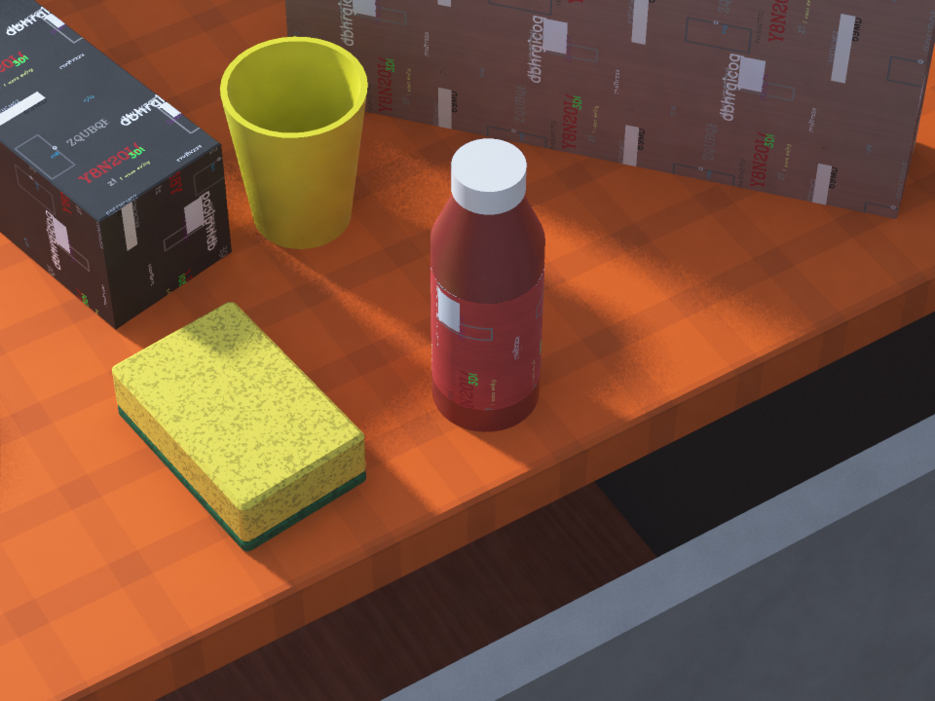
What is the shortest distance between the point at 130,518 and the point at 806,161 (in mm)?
354

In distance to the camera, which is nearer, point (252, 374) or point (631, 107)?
point (252, 374)

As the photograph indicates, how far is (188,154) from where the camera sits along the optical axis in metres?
1.11

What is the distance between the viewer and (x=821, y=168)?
117.2cm

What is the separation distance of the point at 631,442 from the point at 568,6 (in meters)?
0.20

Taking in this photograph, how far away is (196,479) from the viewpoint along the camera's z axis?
106.0cm

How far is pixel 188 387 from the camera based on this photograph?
107.4 centimetres

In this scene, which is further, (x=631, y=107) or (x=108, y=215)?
(x=631, y=107)

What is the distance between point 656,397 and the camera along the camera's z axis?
111.2cm

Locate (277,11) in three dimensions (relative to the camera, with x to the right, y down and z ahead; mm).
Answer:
(-96, -171, 1278)

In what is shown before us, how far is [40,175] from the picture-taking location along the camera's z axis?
110.3 centimetres

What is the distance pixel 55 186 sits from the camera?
3.601 ft

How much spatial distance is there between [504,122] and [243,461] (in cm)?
24.8

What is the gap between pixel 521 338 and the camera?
105.9cm

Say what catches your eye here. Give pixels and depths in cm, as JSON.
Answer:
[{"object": "bottle", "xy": [487, 291], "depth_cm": 103.0}]

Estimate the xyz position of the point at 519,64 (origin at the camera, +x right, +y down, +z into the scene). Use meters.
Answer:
(0.024, -0.133, 1.177)

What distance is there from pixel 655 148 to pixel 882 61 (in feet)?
0.41
